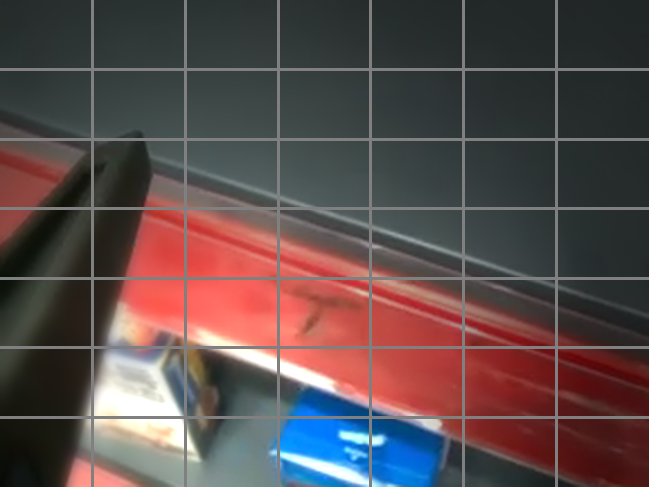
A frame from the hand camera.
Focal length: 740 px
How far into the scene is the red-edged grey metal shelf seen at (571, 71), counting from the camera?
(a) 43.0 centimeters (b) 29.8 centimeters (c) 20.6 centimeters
c
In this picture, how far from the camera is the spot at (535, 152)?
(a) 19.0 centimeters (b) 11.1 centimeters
a
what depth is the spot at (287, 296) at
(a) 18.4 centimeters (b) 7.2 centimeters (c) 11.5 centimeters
a
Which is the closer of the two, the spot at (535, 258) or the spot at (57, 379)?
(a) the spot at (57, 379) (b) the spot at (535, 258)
a
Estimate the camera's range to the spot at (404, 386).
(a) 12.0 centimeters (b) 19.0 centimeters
b
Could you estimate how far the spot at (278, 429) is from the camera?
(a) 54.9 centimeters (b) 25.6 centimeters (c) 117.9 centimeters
a
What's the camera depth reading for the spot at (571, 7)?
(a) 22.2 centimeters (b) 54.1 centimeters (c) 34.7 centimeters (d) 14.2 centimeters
a
